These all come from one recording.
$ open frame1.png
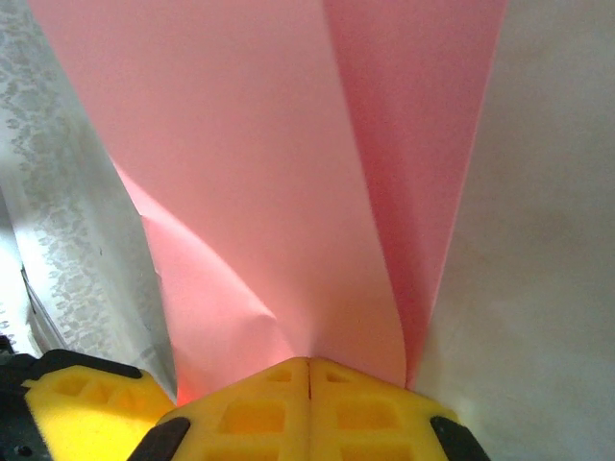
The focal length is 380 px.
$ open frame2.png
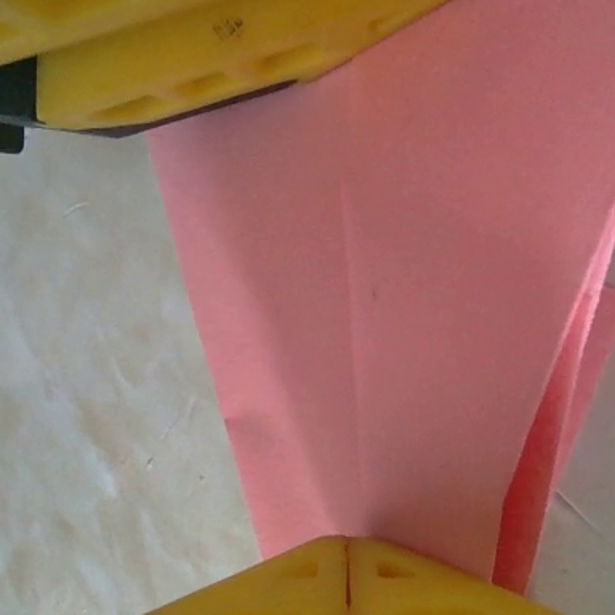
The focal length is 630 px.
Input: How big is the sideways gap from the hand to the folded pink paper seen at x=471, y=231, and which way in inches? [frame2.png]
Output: 0.6 inches to the right
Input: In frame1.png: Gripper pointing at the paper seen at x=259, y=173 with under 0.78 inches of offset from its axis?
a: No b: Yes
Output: a
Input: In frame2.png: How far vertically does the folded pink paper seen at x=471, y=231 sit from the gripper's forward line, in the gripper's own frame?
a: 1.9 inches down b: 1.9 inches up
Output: b
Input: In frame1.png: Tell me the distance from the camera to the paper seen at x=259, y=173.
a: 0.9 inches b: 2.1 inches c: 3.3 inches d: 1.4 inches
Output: c
